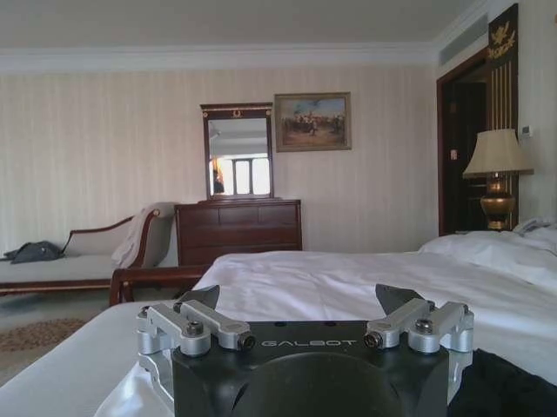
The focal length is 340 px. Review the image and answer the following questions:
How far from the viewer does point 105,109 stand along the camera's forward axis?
3.54 m

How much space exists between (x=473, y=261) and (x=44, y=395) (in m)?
1.50

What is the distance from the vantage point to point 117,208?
358.3 cm

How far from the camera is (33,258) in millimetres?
3188

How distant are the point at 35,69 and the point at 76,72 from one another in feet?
1.34

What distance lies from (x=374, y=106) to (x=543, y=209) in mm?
1934

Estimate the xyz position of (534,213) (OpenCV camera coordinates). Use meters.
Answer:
(1.805, 0.003, 2.405)

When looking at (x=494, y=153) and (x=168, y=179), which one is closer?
(x=494, y=153)

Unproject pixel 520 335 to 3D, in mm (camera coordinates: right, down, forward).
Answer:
(490, 250, 691)

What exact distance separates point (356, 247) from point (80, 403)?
10.481ft

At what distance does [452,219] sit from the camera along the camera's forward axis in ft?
11.81

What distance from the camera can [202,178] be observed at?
142.51 inches

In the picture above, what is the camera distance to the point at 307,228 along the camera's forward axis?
370.4 centimetres

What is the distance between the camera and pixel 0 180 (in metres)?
3.51

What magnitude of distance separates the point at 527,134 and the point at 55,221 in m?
4.32

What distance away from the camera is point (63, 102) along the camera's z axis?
3517 mm

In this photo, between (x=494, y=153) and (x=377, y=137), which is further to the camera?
(x=377, y=137)

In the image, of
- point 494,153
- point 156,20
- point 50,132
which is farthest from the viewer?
point 50,132

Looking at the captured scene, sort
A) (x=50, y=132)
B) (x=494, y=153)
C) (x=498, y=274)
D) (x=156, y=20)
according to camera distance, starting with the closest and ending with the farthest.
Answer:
(x=498, y=274)
(x=494, y=153)
(x=156, y=20)
(x=50, y=132)

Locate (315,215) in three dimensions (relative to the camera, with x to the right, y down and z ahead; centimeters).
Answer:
(38.5, 3.2, 370.4)

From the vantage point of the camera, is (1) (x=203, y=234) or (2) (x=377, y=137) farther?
(2) (x=377, y=137)

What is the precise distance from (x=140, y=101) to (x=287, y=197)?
1.84 meters

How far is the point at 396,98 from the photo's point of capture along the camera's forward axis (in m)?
3.69
